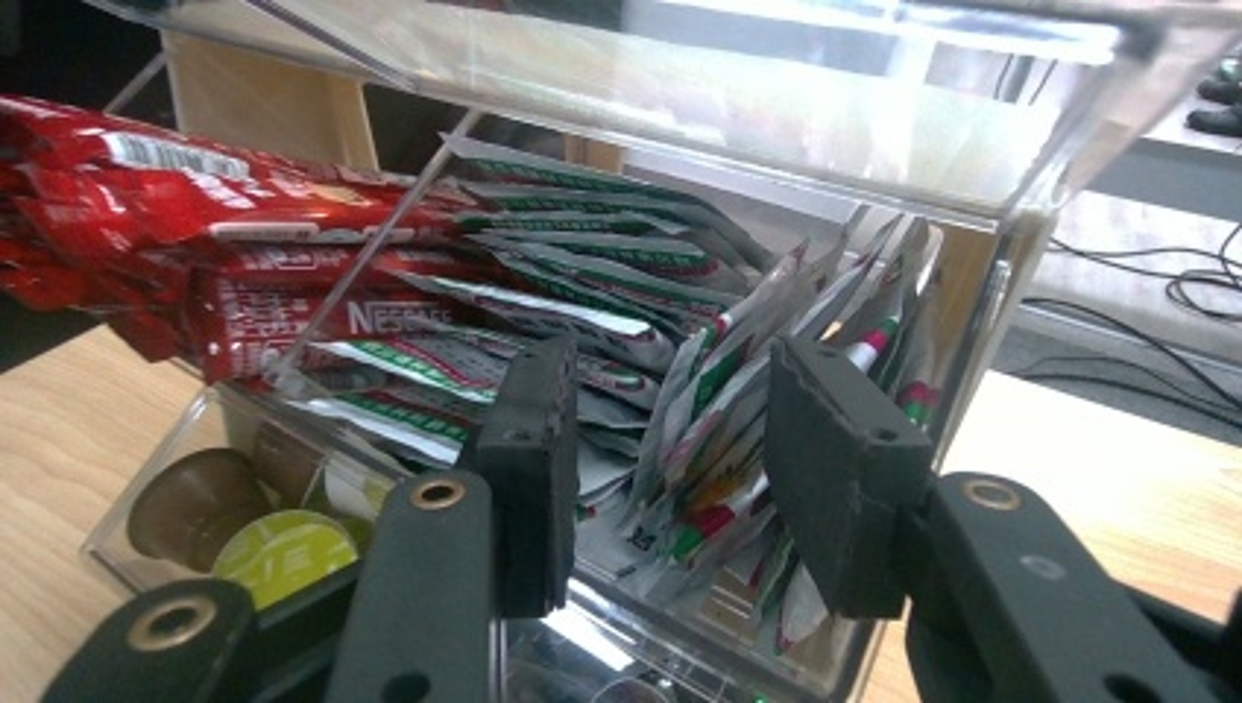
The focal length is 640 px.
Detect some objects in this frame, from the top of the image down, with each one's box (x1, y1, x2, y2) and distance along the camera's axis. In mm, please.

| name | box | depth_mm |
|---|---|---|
| tea bag packet | [659, 249, 806, 454] | 149 |
| brown coffee capsule | [252, 422, 325, 507] | 274 |
| brown coffee capsule | [129, 448, 272, 571] | 256 |

